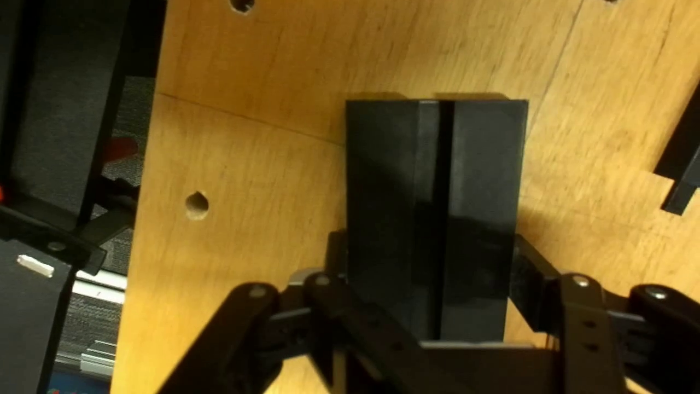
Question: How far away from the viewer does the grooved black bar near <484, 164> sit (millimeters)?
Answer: 144 mm.

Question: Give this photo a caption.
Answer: A robot gripper reaches around a black grooved block on a wooden surface.

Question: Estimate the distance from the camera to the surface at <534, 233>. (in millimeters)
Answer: 169 mm.

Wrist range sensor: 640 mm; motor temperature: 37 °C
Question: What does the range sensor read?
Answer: The wrist range sensor reads 640 mm.

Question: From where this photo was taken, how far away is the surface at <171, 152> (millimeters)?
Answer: 159 mm.

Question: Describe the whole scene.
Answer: A dark gripper is positioned around a black rectangular piece with a groove down its length, on a light wooden board with drilled holes. Another black part is partly visible at the right edge. On the left, beyond the board's edge, there are dark structures with some red and silvery bits.

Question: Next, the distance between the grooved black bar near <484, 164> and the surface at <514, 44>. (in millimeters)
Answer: 47 mm.

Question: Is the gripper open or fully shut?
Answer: The gripper is open, with its fingers apart on either side of the black block.

